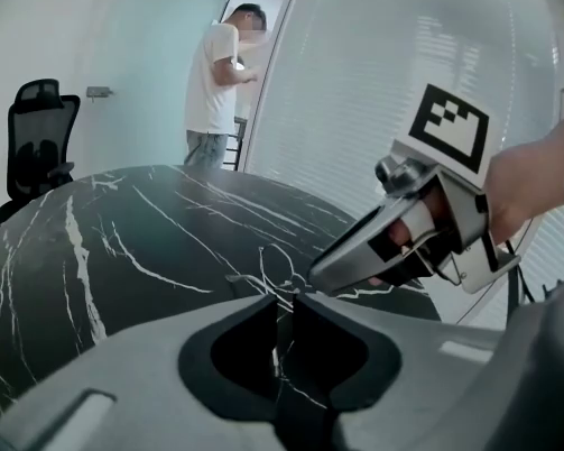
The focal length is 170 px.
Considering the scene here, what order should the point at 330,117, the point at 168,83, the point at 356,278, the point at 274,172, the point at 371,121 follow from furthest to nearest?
the point at 168,83
the point at 274,172
the point at 330,117
the point at 371,121
the point at 356,278

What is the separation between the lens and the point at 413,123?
7.9 cm

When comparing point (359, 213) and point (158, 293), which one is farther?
point (359, 213)

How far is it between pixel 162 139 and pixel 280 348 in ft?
5.555

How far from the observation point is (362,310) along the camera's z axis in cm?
7.5

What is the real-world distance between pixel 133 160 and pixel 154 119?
15.06 inches

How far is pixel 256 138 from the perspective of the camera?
31.06 inches

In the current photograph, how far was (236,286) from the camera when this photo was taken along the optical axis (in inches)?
7.43

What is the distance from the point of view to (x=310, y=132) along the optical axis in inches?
23.37

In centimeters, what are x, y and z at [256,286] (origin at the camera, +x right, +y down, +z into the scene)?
(-3.1, 7.3, 19.6)

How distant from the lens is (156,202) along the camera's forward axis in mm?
284

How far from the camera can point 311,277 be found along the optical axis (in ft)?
0.498

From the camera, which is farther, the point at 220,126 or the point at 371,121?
the point at 220,126

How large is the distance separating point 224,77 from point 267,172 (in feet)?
1.817

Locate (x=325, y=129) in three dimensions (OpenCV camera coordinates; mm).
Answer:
(159, -349, 549)

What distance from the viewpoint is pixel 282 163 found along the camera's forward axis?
0.711 m

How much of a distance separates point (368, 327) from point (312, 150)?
0.639m

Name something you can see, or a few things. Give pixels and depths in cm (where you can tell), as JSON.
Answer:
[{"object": "glasses", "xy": [264, 285]}, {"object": "office chair", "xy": [42, 137]}, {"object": "person", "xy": [213, 70], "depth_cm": 62.3}]
